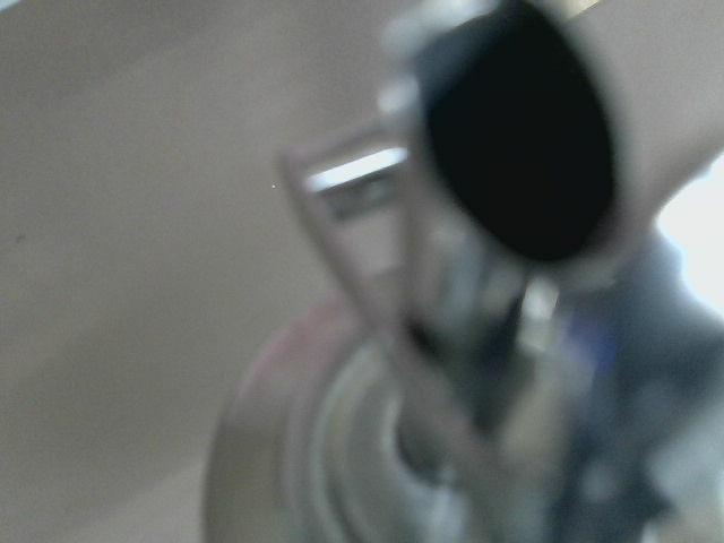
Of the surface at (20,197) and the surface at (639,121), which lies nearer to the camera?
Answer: The surface at (20,197).
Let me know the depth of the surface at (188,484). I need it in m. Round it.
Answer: Approximately 0.40 m.
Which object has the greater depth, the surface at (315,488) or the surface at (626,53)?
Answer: The surface at (626,53).
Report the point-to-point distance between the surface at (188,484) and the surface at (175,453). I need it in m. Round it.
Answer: Approximately 0.05 m.
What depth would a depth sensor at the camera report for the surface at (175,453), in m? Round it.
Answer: Approximately 0.36 m.
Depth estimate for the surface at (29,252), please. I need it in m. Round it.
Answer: Approximately 0.22 m.
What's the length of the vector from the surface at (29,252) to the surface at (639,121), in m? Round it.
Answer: Approximately 0.43 m.
